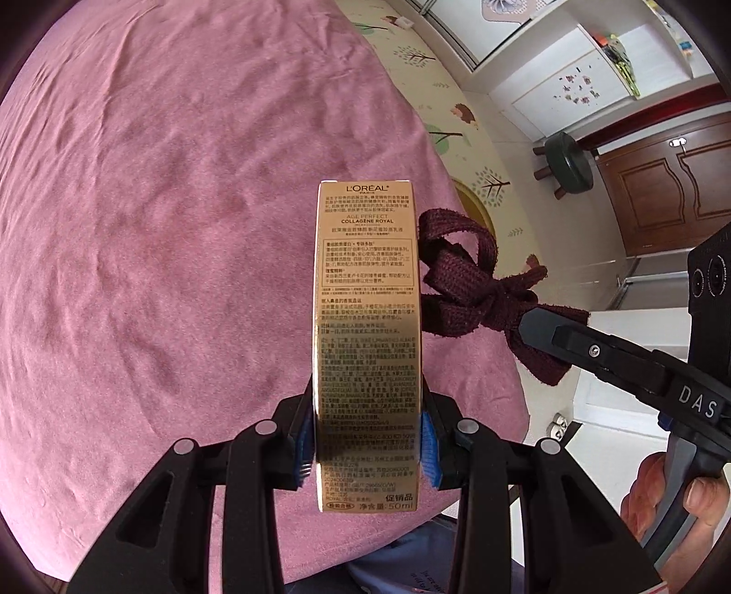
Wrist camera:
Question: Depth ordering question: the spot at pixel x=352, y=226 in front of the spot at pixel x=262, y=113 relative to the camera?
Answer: Yep

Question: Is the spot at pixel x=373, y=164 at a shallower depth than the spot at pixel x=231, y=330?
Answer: Nope

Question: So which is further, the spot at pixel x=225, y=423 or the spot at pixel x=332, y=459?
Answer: spot at pixel x=225, y=423

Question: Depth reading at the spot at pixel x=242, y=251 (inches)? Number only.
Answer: 8.3

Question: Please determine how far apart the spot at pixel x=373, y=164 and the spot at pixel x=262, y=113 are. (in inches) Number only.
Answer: 5.1

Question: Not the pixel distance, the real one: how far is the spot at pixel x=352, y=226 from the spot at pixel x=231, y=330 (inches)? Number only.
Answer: 6.1

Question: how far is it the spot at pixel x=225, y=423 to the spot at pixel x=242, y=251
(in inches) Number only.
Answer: 5.6

